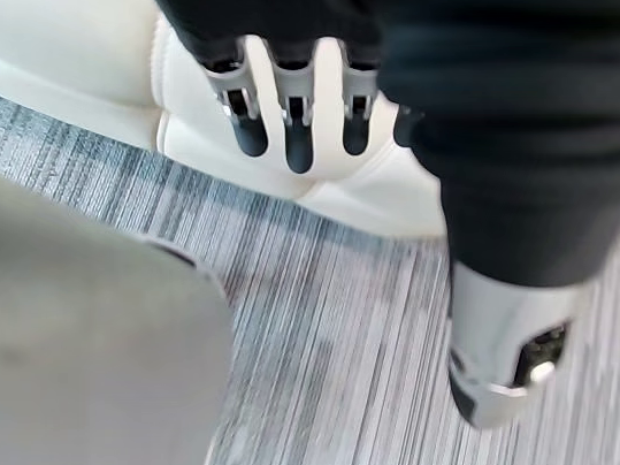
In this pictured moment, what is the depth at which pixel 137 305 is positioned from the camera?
151 millimetres

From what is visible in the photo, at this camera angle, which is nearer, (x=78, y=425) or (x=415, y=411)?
(x=78, y=425)

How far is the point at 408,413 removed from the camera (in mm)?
692

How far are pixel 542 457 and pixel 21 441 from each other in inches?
41.01

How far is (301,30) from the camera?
0.075 metres

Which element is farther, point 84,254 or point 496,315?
point 84,254

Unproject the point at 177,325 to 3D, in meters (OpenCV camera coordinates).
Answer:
(-0.062, 0.043, 0.173)

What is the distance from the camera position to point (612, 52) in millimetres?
44

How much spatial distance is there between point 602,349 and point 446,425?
0.545 m

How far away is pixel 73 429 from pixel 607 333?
1.217m

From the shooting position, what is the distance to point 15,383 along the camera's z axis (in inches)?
4.54

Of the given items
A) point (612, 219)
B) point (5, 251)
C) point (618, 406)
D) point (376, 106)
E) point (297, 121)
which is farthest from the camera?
point (618, 406)

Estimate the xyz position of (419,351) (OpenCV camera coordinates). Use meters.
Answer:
(0.224, 0.240, 0.708)

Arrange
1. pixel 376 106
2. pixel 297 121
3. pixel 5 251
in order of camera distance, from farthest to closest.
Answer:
pixel 376 106 → pixel 297 121 → pixel 5 251

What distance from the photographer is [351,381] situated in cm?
65.5

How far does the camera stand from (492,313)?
73mm

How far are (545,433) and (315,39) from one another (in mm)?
1056

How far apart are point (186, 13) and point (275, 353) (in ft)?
1.934

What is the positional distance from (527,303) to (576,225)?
0.062 feet

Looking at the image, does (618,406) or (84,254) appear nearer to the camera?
(84,254)

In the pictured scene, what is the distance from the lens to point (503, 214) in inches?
2.40

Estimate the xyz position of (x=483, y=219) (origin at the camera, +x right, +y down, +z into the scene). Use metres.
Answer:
(0.033, -0.003, 0.064)

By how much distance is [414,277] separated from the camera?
714 mm
